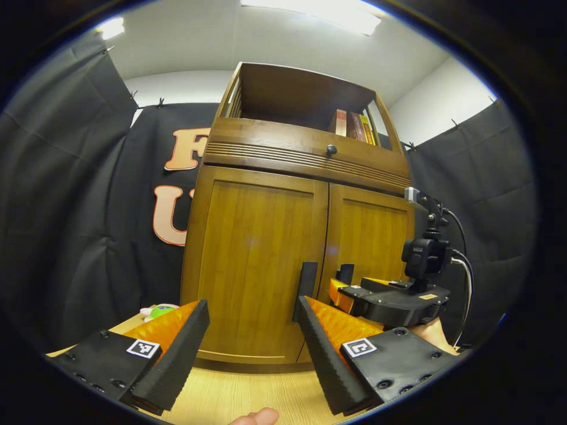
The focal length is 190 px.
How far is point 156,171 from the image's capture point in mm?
776

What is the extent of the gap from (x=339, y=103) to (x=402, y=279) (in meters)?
0.771

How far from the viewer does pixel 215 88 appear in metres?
1.001

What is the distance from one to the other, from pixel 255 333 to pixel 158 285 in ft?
2.433

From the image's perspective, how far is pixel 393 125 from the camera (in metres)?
0.475

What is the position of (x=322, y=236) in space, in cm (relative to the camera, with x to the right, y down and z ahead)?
(7.6, 5.2, 36.0)

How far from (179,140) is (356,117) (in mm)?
849

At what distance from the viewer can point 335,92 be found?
61.0cm

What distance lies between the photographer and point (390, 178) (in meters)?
0.423

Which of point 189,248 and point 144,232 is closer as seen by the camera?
point 189,248

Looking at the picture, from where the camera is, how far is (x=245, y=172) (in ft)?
1.149

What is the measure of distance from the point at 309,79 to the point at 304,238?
0.670 meters

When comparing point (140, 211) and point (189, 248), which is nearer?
point (189, 248)

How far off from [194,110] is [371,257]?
1.165 meters

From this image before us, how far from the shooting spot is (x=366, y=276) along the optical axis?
37.2 cm

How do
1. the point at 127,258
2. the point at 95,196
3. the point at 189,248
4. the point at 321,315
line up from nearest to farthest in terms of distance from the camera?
1. the point at 321,315
2. the point at 189,248
3. the point at 95,196
4. the point at 127,258

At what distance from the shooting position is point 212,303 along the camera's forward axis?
0.958 ft

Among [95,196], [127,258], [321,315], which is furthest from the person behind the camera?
[127,258]

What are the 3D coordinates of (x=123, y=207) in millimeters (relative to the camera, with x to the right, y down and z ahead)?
(-774, -33, 682)

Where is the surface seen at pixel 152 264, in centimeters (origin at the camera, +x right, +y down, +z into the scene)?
(-64.3, 29.7, 74.1)

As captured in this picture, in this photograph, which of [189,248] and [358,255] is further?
[358,255]

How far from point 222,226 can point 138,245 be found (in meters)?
0.760

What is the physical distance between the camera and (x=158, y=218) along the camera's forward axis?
0.757 meters
